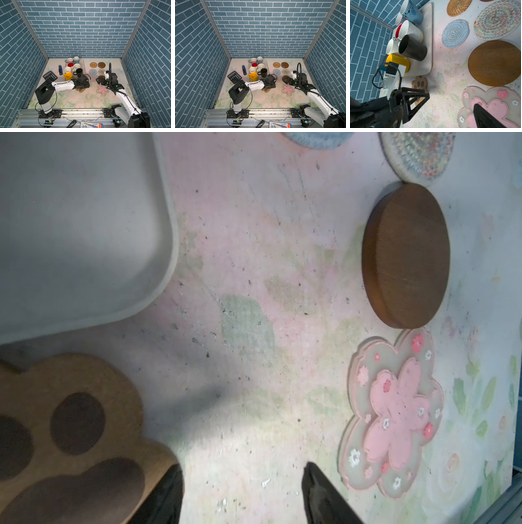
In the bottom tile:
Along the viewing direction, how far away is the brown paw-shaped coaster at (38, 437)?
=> ~9.3cm
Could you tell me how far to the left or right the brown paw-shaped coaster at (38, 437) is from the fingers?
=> left by 8.5cm
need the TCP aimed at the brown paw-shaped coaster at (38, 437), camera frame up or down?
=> up
